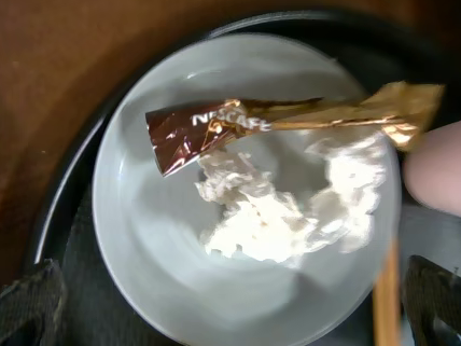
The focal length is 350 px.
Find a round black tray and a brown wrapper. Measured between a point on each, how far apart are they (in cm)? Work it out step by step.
Round black tray: pixel (377, 50), depth ≈ 25.4 cm
Brown wrapper: pixel (193, 128), depth ≈ 18.9 cm
Gap in the image plane ≈ 14.0 cm
Depth gap = 25.4 − 18.9 = 6.5 cm
Straight-line distance = √(gap in the image plane² + depth gap²) = √(14.0² + 6.5²) = 15.4 cm
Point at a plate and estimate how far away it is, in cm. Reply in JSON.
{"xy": [214, 299], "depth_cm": 21.4}
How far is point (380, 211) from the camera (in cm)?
24.3
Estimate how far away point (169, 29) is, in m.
0.226
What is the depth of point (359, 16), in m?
0.236
